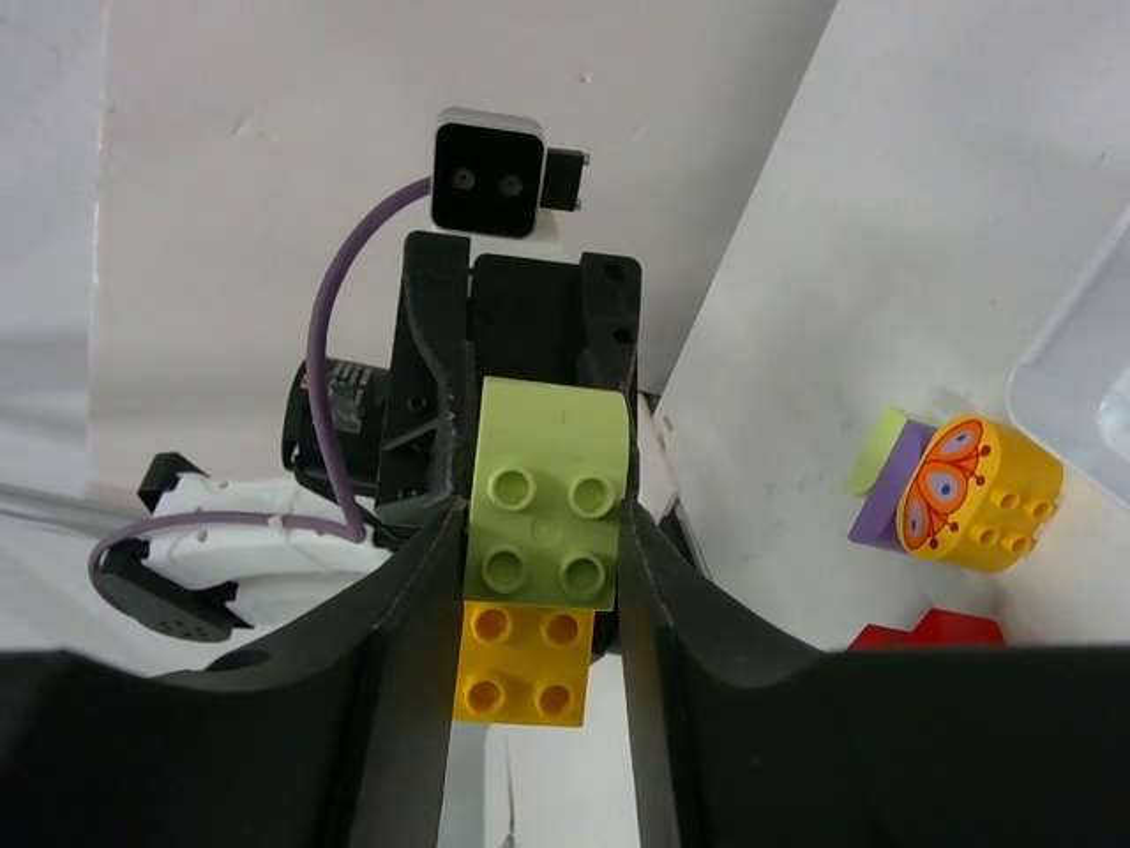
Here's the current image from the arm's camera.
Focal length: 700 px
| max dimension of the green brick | 5 cm |
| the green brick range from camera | 15 cm |
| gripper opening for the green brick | 3 cm |
